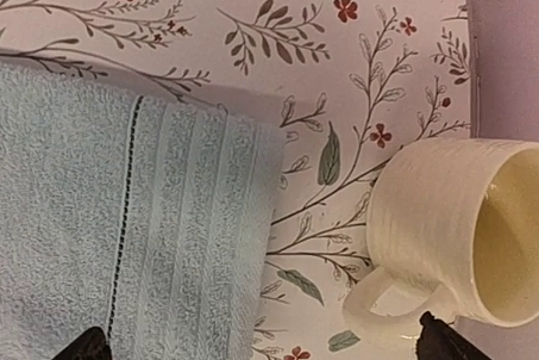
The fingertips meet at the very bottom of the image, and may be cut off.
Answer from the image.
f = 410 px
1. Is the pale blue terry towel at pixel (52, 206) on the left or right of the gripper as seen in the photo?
Left.
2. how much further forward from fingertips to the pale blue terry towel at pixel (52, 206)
About 9.3 centimeters.
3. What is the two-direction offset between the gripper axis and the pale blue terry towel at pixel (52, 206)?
Left by 10.6 centimeters, then down by 2.2 centimeters.
